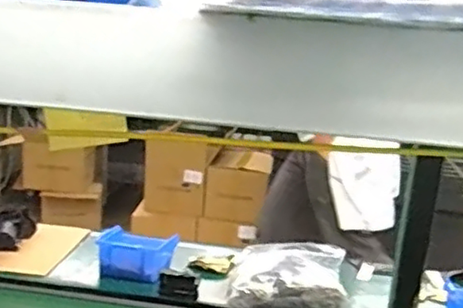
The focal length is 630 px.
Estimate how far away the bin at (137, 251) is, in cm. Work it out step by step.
Opposite edges: (96, 243), (174, 253)
Real span ≈ 15.2 cm
Span in pixels = √((174 - 96)² + (253 - 243)²) = 79 px
Distance from the camera = focal length × real span / span in pixels = 630 × 15.2 / 79 = 121.2 cm
